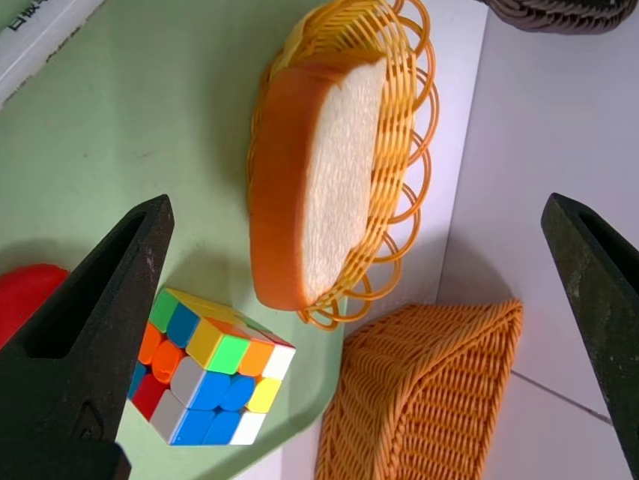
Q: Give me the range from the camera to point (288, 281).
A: 7.2 inches
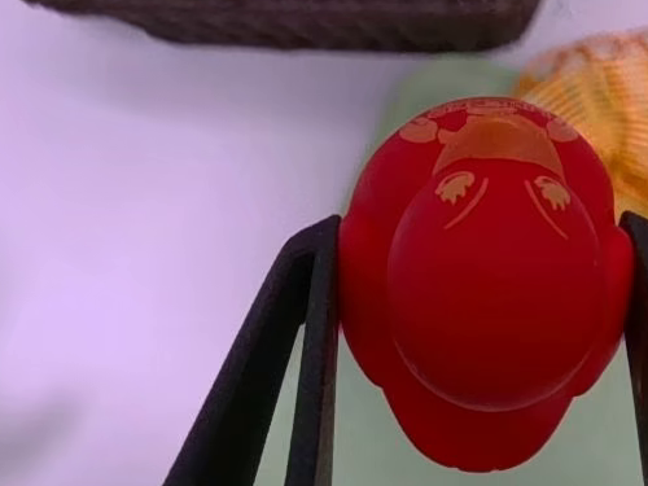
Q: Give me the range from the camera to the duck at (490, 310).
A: 3.6 inches
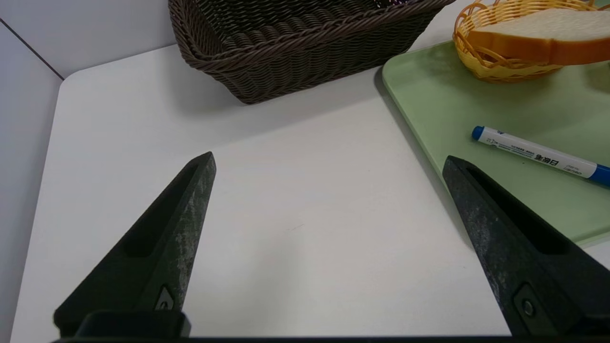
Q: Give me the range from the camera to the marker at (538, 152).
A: 11.4 inches
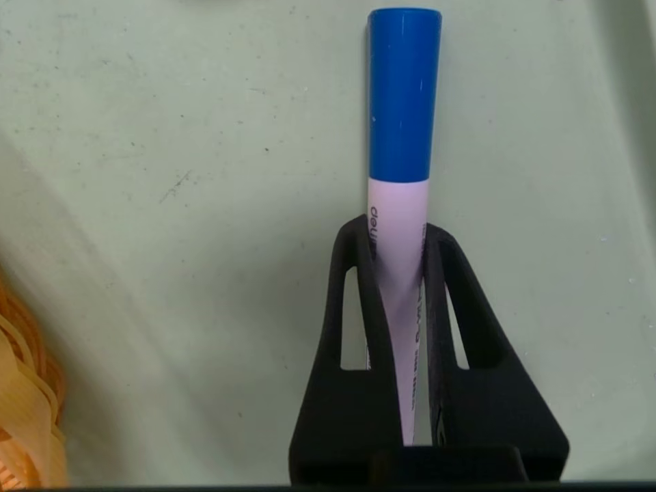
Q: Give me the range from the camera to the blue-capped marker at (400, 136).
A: 5.0 inches
